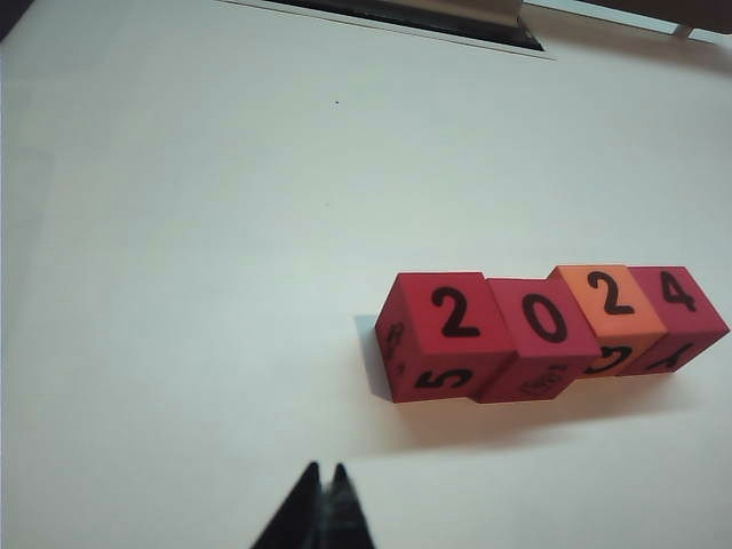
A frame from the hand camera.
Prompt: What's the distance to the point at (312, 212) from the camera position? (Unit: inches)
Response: 13.9 in

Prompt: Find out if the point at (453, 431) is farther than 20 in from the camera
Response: no

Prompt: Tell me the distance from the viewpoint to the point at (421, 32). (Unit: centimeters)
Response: 58.5 cm

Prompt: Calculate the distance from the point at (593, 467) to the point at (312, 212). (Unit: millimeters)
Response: 229 mm

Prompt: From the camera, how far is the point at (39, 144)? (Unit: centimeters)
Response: 33.0 cm

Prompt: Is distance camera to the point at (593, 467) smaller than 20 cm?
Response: no

